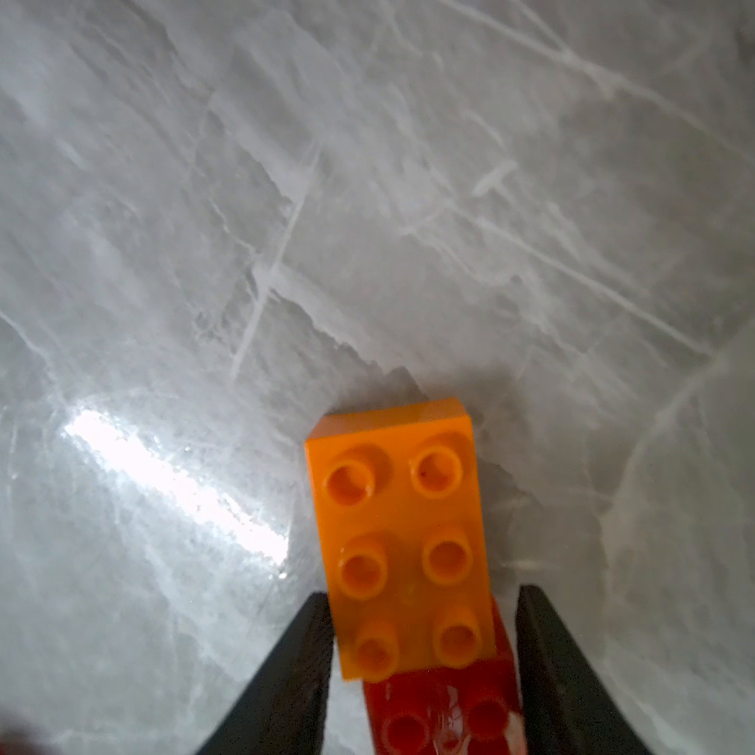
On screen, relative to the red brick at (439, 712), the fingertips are higher.
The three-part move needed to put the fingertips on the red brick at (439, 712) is 0.5 cm right, 0.6 cm down and 1.5 cm back.
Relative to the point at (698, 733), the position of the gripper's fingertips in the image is higher.
